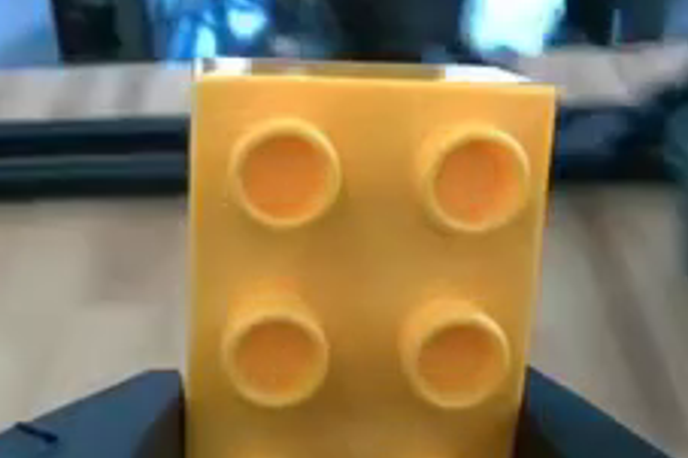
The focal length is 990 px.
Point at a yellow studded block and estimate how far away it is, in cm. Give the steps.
Location: (371, 165)
Opposite edges: (184, 384), (521, 395)
Apparent size = √((521 - 184)² + (395 - 384)²) = 337 px
True size ≈ 3.1 cm
Distance = focal length × true size / apparent size = 990 × 3.1 / 337 = 9.1 cm
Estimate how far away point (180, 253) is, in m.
0.58
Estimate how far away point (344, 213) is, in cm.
8.9
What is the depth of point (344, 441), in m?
0.09
